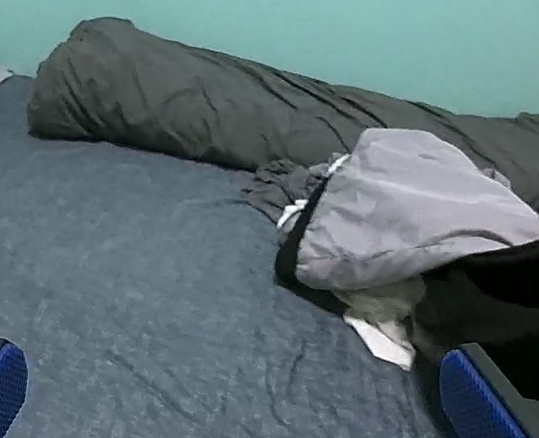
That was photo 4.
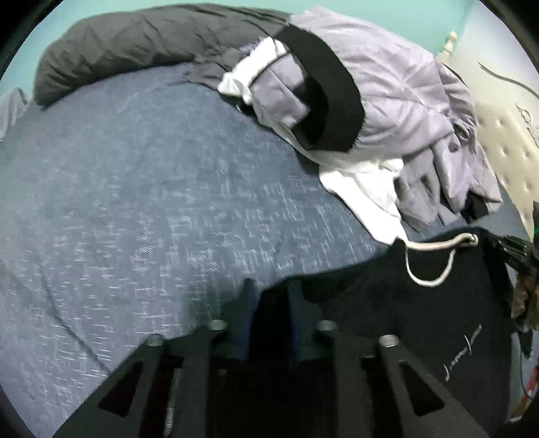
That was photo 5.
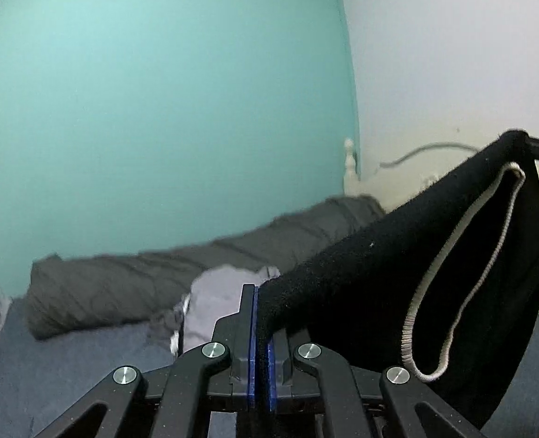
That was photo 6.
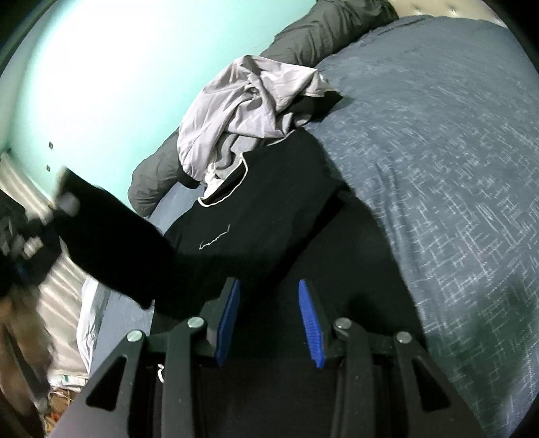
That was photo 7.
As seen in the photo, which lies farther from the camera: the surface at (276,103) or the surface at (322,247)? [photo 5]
surface at (276,103)
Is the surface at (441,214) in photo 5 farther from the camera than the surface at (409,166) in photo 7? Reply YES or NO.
YES.
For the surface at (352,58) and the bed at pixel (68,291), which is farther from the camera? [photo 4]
surface at (352,58)
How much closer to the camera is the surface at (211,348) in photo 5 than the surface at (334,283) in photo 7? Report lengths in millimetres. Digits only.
95
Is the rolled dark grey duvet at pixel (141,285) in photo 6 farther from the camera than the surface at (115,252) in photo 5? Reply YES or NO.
YES.
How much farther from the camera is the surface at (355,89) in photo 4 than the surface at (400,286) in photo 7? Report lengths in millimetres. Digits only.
1067
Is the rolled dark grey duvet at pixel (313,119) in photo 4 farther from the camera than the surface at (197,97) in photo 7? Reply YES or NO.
YES.
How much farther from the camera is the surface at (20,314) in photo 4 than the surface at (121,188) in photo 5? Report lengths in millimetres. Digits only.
376
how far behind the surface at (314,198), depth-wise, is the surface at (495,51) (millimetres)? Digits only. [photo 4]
432
